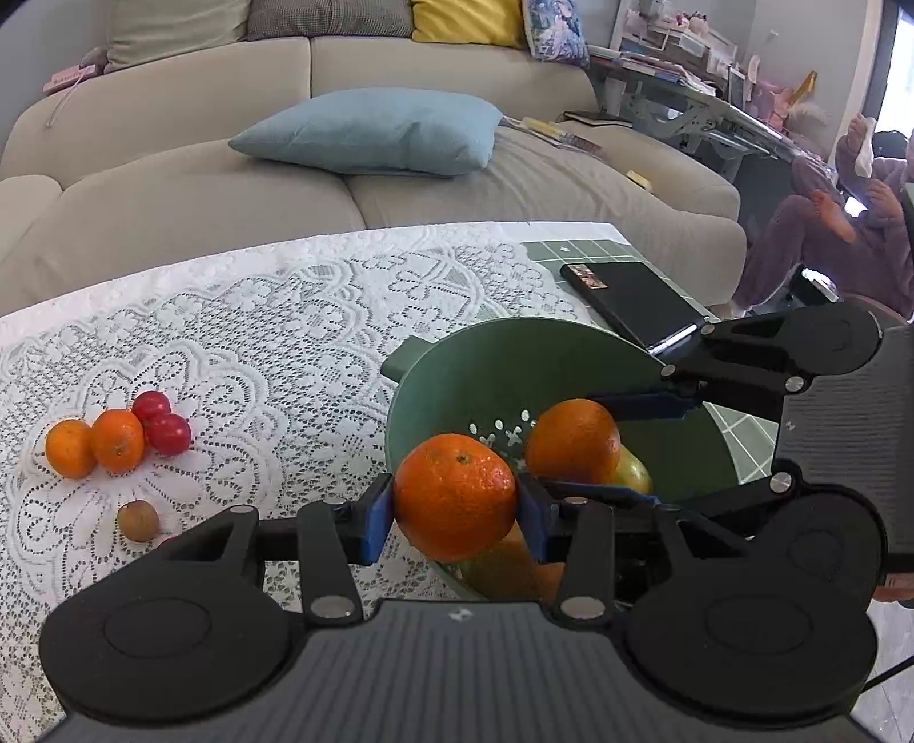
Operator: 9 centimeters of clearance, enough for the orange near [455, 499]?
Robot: yes
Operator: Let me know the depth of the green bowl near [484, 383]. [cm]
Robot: around 28 centimeters
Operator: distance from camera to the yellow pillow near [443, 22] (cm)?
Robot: around 92 centimeters
